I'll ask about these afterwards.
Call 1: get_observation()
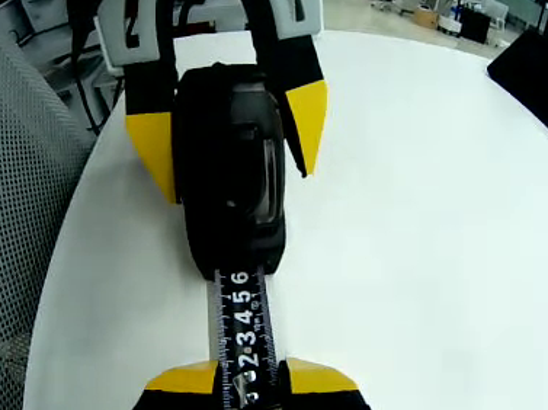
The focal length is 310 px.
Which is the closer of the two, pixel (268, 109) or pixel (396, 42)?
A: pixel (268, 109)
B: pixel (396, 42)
A

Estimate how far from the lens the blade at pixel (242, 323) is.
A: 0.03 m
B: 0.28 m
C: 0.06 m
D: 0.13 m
D

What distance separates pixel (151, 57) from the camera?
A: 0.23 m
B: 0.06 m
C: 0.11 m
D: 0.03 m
C

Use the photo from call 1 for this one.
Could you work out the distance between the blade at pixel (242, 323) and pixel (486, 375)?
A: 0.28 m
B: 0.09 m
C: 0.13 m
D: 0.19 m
C

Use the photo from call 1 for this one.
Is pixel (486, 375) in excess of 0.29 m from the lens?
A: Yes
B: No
B

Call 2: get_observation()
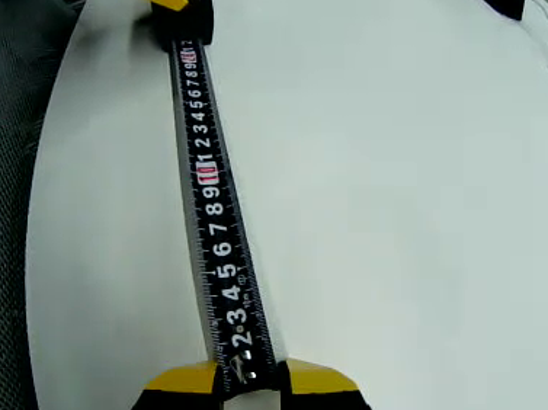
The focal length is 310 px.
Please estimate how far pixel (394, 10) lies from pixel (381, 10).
0.02 m

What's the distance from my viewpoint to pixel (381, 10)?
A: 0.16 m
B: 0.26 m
B

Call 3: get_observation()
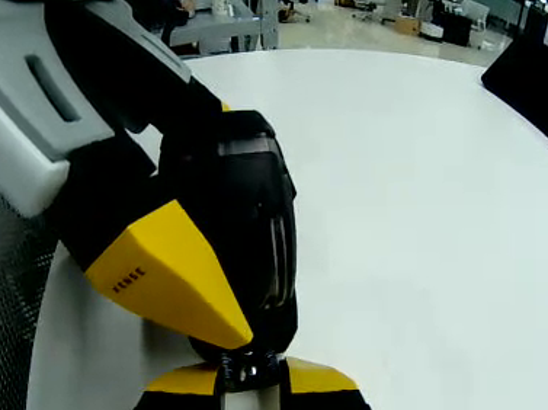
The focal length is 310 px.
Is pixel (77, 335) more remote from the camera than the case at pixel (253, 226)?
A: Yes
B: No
A

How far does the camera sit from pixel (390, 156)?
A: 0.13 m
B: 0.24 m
B

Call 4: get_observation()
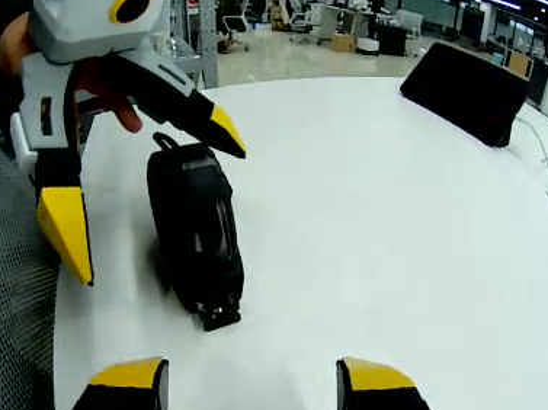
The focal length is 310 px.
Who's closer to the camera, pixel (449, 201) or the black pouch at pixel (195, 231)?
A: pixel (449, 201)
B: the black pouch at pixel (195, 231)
B

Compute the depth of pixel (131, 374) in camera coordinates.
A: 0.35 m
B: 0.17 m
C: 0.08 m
C

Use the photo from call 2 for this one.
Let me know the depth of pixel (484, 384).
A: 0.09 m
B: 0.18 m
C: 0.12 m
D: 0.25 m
C

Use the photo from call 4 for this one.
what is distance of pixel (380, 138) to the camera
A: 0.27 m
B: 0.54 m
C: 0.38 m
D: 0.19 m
C

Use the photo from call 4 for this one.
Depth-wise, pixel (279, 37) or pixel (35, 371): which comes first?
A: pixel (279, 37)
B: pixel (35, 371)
B

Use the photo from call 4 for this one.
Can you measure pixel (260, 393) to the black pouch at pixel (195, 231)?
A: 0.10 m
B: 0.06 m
A

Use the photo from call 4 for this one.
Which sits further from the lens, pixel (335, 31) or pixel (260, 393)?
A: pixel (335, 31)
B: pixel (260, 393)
A

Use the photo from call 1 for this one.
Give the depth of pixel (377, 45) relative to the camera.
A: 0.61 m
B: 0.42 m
B

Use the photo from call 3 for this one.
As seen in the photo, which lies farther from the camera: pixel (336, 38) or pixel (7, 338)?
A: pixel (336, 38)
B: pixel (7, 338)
A

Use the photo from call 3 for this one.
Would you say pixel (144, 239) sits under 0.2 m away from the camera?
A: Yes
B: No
A

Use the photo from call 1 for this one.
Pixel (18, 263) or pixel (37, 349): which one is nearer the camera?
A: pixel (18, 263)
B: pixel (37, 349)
B

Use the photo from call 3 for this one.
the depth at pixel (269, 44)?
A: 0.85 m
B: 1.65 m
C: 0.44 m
A

